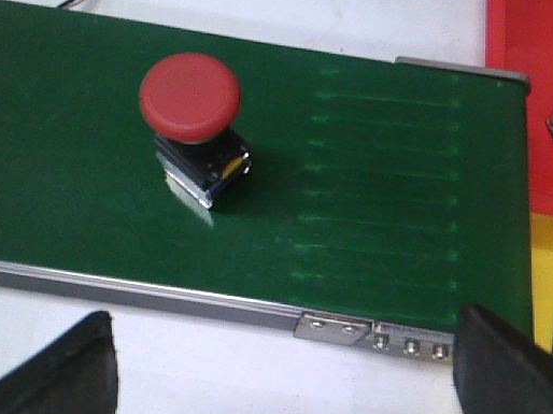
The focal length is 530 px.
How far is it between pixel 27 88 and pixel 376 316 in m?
0.215

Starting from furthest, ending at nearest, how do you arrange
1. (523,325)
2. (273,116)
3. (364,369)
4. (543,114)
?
(543,114) → (364,369) → (273,116) → (523,325)

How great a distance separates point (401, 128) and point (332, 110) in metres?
0.039

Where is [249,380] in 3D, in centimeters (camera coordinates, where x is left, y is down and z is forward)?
(1.6, 9.8, 30.3)

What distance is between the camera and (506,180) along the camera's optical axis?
0.912 feet

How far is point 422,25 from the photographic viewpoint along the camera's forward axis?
1.305 ft

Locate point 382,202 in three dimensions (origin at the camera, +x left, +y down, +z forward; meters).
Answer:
(-0.054, -0.002, 0.271)

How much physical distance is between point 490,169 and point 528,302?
0.071 meters

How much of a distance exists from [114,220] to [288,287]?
0.091 metres

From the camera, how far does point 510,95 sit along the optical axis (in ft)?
0.973

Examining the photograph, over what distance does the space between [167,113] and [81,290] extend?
0.123 metres

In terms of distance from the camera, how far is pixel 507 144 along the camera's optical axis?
0.937ft

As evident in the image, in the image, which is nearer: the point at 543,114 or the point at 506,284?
the point at 506,284

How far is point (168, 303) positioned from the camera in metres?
0.276

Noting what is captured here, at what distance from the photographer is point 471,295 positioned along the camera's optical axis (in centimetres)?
25.6

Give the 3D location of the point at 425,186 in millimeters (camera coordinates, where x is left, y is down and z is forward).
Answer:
(-78, -11, 275)

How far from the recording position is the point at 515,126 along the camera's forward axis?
29.0cm

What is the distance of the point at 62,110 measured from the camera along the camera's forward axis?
280mm

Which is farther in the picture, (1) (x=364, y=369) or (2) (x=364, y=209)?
(1) (x=364, y=369)

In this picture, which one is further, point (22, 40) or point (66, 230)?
point (22, 40)

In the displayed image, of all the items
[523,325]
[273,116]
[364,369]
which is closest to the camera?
[523,325]

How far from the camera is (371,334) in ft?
0.834

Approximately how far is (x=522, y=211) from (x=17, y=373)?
25.2cm
